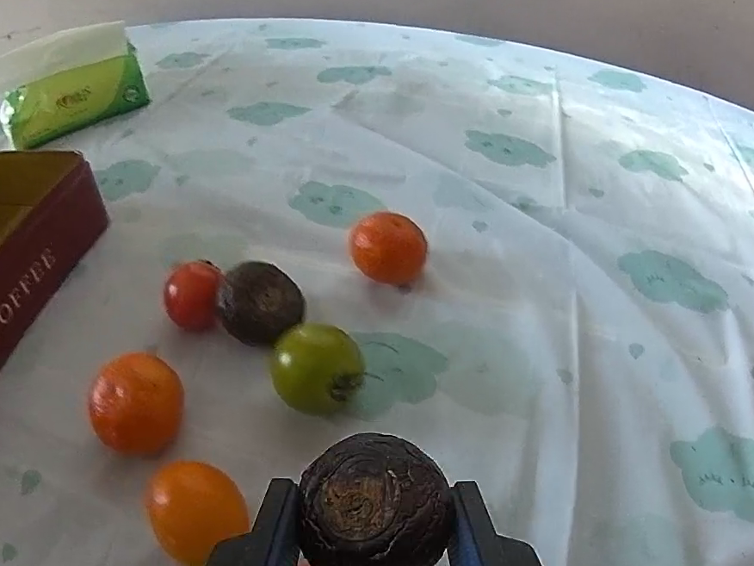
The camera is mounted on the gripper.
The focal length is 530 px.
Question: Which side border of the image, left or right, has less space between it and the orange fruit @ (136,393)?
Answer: Left

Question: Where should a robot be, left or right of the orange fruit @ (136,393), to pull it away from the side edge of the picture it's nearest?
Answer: Right

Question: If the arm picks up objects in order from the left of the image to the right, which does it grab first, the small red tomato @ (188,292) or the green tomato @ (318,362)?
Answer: The small red tomato

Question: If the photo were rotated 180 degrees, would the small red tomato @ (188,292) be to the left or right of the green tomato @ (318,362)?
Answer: Right

